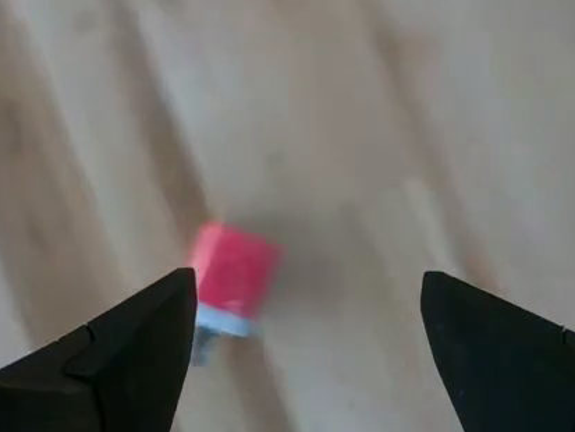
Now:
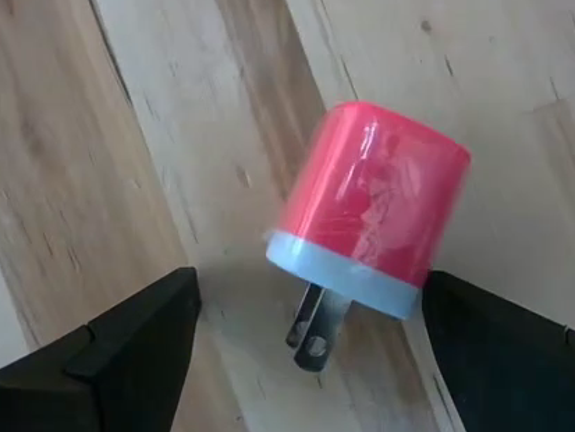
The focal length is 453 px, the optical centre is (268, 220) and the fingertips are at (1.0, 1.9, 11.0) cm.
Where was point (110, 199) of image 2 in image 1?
[82, 267]
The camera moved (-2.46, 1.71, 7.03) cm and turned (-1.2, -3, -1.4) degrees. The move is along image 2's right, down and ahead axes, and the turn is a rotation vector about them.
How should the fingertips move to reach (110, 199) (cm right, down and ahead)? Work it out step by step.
Match in image 1: (82, 267)
Lens distortion: small
Without the rotation = (82, 267) rotated by (1.2, 3, 1.4) degrees = (109, 252)
Disparity in y = 252 - 199 = 53 px
Pixels from centre = 252 - 220 = 32 px
Depth = (focal length × move down - pixels from centre × move ahead) / disparity = (453 × 1.71 - 32 × 7.03) / 53 = (774.63 - 224.96) / 53 = 549.67 / 53 = 10.4 cm
Right of the camera = (x - centre x) × depth / focal length = (110 - 268) × 10.4 / 453 = -3.6 cm
Down from the camera = (y - centre y) × depth / focal length = (199 - 220) × 10.4 / 453 = -0.5 cm
Offset = (right, down, depth) - fingertips = (-3.6, -0.5, 10.4) - (1.0, 1.9, 11.0) = (-4.6, -2.4, -0.6) cm
Between the fingers? no
